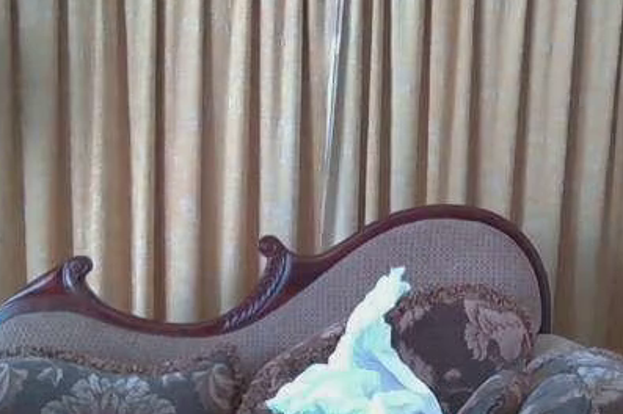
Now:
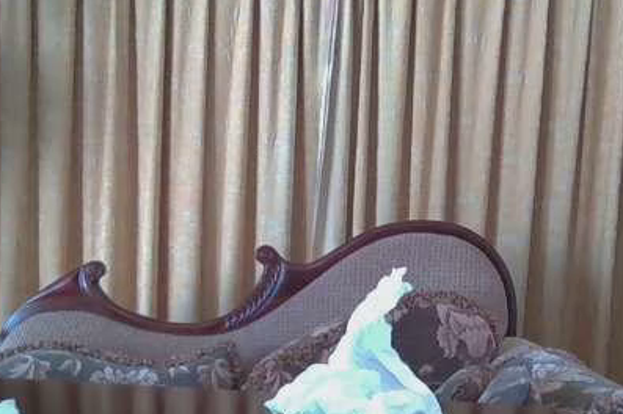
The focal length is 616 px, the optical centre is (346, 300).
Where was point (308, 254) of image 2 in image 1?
[317, 245]
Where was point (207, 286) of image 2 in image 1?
[208, 281]
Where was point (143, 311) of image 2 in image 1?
[137, 310]
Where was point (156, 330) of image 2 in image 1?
[149, 331]
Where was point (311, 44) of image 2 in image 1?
[317, 14]
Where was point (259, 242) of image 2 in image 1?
[263, 232]
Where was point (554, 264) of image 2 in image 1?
[587, 251]
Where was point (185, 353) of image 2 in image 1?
[181, 358]
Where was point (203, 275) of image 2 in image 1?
[203, 269]
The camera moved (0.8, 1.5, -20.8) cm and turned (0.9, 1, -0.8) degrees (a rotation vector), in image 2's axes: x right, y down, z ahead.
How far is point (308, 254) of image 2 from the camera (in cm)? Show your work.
Same point in image 1: (317, 245)
Lens distortion: small
Corrected for the turn = (317, 245) rotated by (-0.9, -1, 0.8) degrees = (307, 254)
Shift in x = 307 − 308 = -1 px, too small to triangulate
Estimated depth ≈ 247.5 cm
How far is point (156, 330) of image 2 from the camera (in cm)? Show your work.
Same point in image 1: (149, 331)
Lens distortion: small
Corrected for the turn = (149, 331) rotated by (-0.9, -1, 0.8) degrees = (136, 338)
Shift in x = 136 − 156 = -20 px
Pixels from centre = 136 − 346 = -210 px
Depth = (focal length × move right − pixels from centre × move ahead) / shift = (616 × 0.8 − (-210) × (-20.8)) / (-20) = (492.8 − 4368) / (-20) = -3875.2 / (-20) = 193.8 cm
